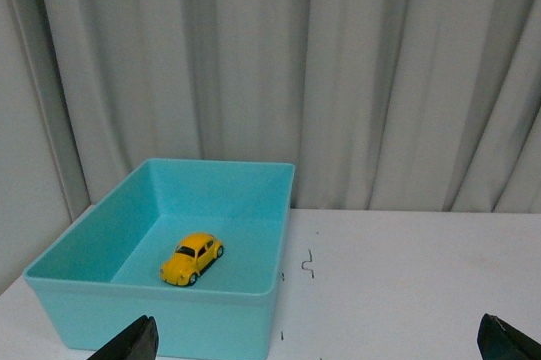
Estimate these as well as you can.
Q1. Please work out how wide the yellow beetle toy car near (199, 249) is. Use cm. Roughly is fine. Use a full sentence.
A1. The yellow beetle toy car near (199, 249) has a width of 5 centimetres.

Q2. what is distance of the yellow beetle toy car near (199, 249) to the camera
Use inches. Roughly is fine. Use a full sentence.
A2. In this image, the depth of the yellow beetle toy car near (199, 249) is roughly 20 inches.

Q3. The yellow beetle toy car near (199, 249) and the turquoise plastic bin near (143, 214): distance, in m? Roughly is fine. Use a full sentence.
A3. The straight-line distance between the yellow beetle toy car near (199, 249) and the turquoise plastic bin near (143, 214) is 0.14 metres.

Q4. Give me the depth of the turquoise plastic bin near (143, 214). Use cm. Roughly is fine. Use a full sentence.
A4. In camera coordinates, the turquoise plastic bin near (143, 214) has a depth of 60 centimetres.

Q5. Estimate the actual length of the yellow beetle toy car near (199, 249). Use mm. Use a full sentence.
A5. The longest side of the yellow beetle toy car near (199, 249) is approximately 82 millimetres.

